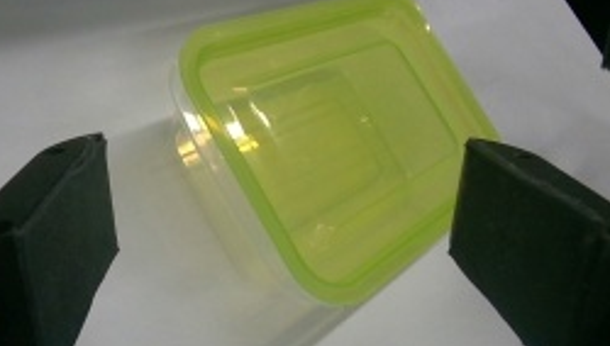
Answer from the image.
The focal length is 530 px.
<question>How far is the spot at pixel x=513, y=13 beyond the spot at pixel x=320, y=91 as seen from the camera (cm)? Round it. Tell me briefly.</question>
<answer>The gap is 19 centimetres.</answer>
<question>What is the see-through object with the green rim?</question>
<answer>It is a rectangular plastic food container with a lid.</answer>
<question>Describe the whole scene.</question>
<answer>A clear plastic container with a translucent yellow-green lid sits on a plain whitish surface. Two dark gripper fingers reach in from the left and right sides of the view. Light glints off the container's glossy plastic.</answer>
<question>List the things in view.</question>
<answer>Plastic container with lid, dark gripper fingers, pale surface</answer>
